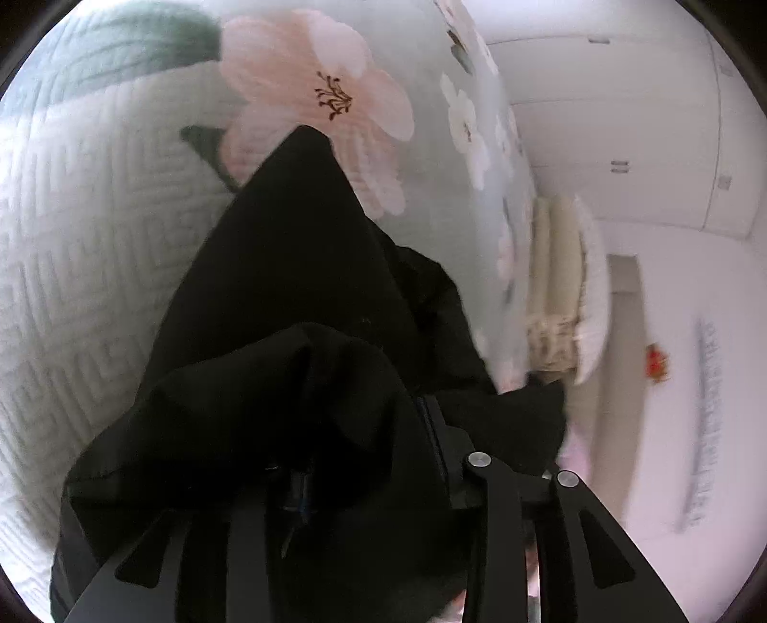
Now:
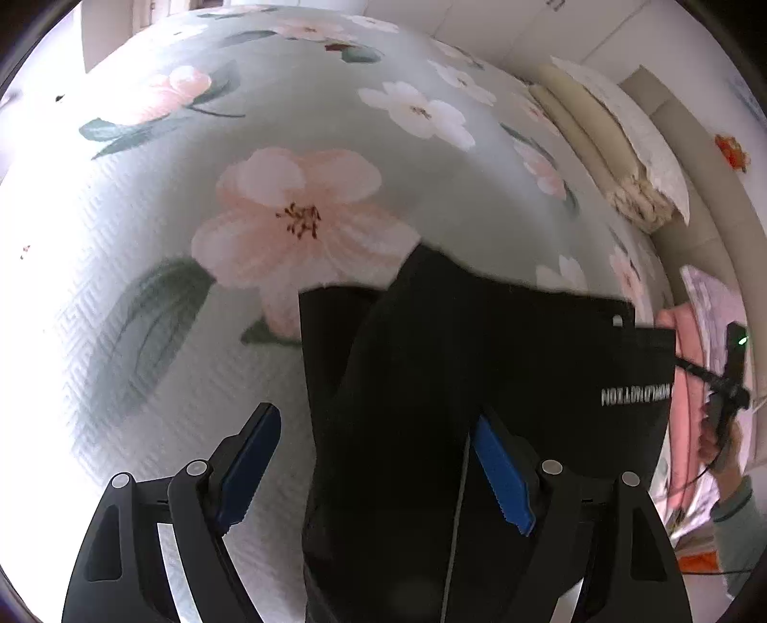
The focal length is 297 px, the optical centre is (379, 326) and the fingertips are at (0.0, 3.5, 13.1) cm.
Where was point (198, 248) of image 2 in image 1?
[234, 26]
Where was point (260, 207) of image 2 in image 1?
[312, 54]
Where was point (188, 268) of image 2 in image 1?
[207, 30]
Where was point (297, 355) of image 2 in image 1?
[221, 198]
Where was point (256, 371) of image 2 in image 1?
[164, 175]
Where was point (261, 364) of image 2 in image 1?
[176, 173]
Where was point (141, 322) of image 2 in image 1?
[115, 34]
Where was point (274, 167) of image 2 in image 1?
[348, 46]
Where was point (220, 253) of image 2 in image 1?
[246, 47]
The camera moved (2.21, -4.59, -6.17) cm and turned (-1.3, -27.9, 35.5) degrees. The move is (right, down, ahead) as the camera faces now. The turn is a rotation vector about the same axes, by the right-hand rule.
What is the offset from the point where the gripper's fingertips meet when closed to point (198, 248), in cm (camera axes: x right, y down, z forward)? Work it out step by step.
In image 1: (234, 26)
Lens distortion: too large to triangulate
Depth ~ 19.3 cm
Right of the camera ~ -14.0 cm
Down from the camera ~ -6.1 cm
Offset = (right, down, depth) - fingertips = (-14.0, -6.1, 19.3) - (0.0, 3.5, 13.1) = (-14.0, -9.6, 6.2) cm
Between the fingers? no
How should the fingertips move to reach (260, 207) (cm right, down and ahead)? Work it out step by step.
In image 1: (312, 54)
Lens distortion: too large to triangulate
Depth ~ 22.3 cm
Right of the camera ~ -10.2 cm
Down from the camera ~ -10.2 cm
Offset = (right, down, depth) - fingertips = (-10.2, -10.2, 22.3) - (0.0, 3.5, 13.1) = (-10.2, -13.7, 9.2) cm
Between the fingers? no
